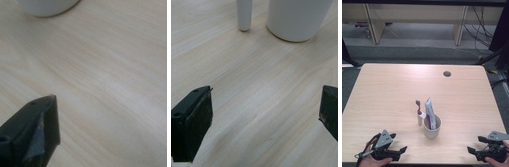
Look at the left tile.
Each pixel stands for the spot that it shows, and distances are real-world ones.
- How far is it from the spot at pixel (19,124) over to the spot at pixel (137,17)?
- About 0.149 meters
- What's the depth of the spot at pixel (133,109) in this frame?
- About 0.150 meters
- What's the distance to the spot at pixel (65,153) from the camera position?
- About 0.152 meters
